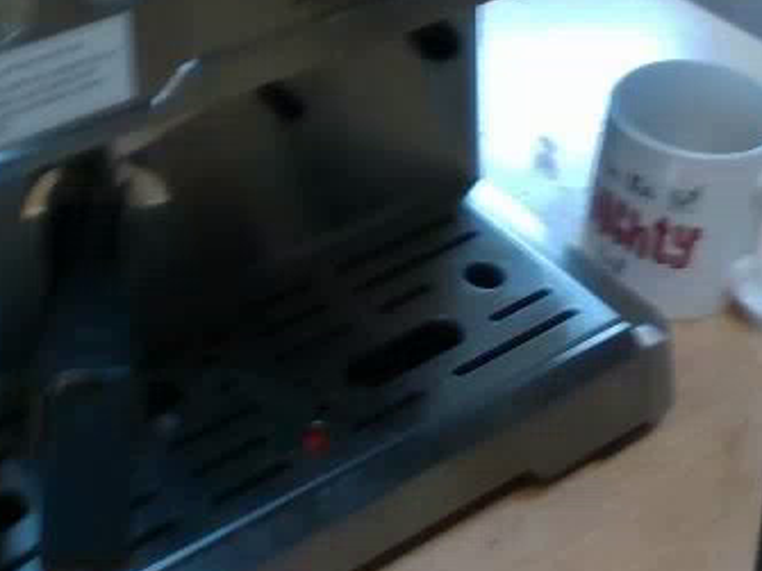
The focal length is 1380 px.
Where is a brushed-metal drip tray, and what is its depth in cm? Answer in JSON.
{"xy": [415, 342], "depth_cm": 55.0}
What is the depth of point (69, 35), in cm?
33.1
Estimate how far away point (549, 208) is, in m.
0.709
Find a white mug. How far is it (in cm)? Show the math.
Pixel: (688, 228)
Edge pixels: (706, 315), (740, 74)
Size in pixels = sqrt((740 - 706)^2 + (315 - 74)^2) = 243 px
True size: about 11.2 cm
Distance from the camera = focal length * true size / size in pixels = 1380 * 11.2 / 243 = 63.6 cm
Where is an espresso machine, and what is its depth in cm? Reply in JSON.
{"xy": [60, 23], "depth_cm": 32.8}
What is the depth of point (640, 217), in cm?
61.1
